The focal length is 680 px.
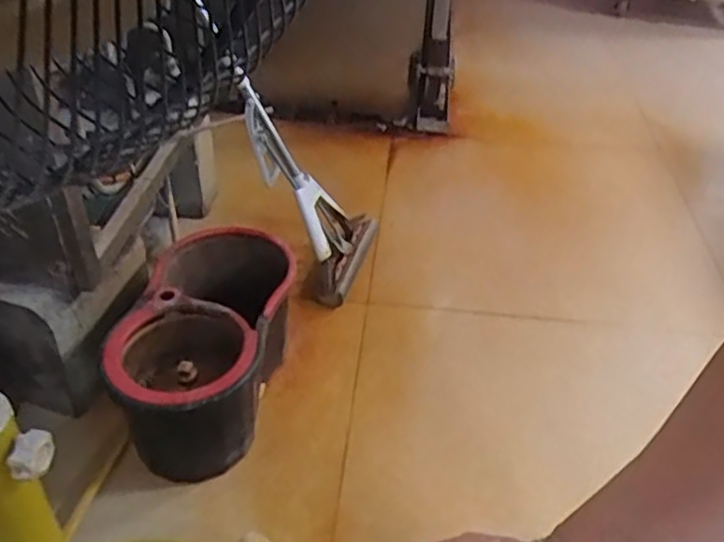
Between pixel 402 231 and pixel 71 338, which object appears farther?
pixel 402 231

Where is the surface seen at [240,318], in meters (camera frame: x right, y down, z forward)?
(-0.196, 0.076, 1.102)

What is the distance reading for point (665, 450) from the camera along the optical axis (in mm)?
407

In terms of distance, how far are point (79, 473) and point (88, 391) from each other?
0.496 ft

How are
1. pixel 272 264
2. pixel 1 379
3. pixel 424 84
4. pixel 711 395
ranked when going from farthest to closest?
1. pixel 424 84
2. pixel 272 264
3. pixel 1 379
4. pixel 711 395

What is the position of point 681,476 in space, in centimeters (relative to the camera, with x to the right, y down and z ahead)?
(18.3, 11.7, 39.0)

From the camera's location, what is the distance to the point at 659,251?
1.748 meters

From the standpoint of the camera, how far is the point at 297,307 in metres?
1.362

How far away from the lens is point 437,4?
1.833m

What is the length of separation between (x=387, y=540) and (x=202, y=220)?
0.908m

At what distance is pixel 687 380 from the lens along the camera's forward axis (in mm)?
1400

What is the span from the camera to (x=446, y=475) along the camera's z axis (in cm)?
114.4

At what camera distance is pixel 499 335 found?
139.2 cm

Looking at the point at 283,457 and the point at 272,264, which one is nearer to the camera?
the point at 283,457

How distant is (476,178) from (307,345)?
33.84 inches

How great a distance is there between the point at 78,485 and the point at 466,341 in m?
0.754

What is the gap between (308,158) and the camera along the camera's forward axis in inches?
64.11

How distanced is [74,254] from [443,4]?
1.272m

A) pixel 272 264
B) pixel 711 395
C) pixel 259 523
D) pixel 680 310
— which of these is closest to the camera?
pixel 711 395

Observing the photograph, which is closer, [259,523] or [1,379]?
[259,523]

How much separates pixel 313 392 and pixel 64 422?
443 mm

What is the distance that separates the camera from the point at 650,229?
1.803m

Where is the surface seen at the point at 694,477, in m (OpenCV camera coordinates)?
(0.187, 0.117, 0.384)
